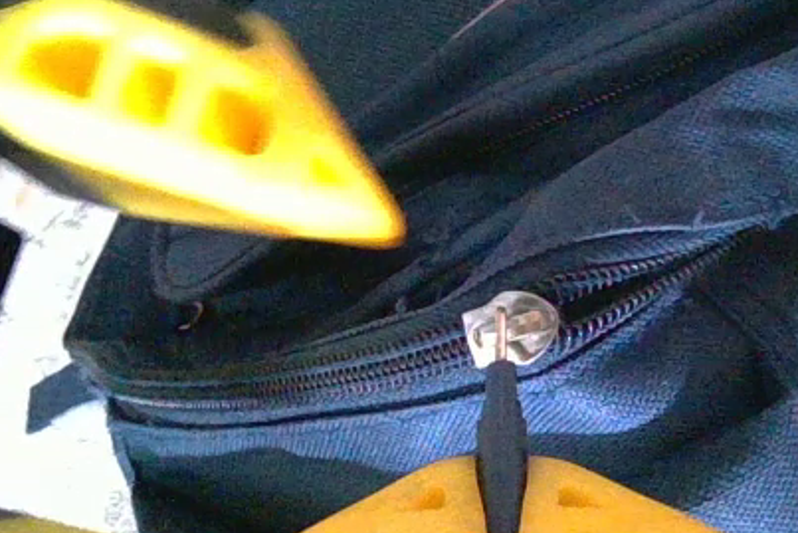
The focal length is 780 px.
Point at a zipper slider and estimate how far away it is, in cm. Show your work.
Location: (525, 319)
Opposite edges: (466, 331), (559, 326)
Apparent span = sqrt((559 - 466)**2 + (331 - 326)**2) = 93 px
Physical span ~ 1.3 cm
Depth = focal length * physical span / apparent span = 780 * 1.3 / 93 = 10.9 cm
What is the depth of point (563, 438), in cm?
11.9
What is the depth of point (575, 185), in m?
0.120
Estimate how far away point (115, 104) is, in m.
0.108
